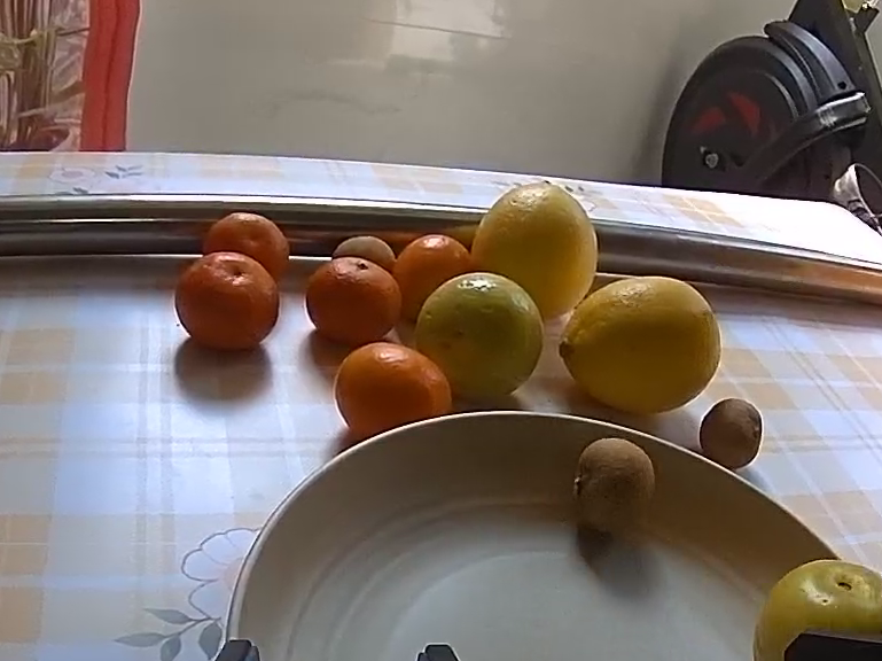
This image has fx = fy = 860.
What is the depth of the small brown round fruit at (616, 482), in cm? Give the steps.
Actual span ~ 3.0 cm
Endpoints: (608, 533), (623, 440)
Apparent span = sqrt((623 - 608)**2 + (533 - 440)**2) = 94 px
Distance = focal length * actual span / apparent span = 860 * 3.0 / 94 = 27.4 cm
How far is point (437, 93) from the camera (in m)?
1.430
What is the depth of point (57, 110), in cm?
104.3
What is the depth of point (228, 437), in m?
0.287
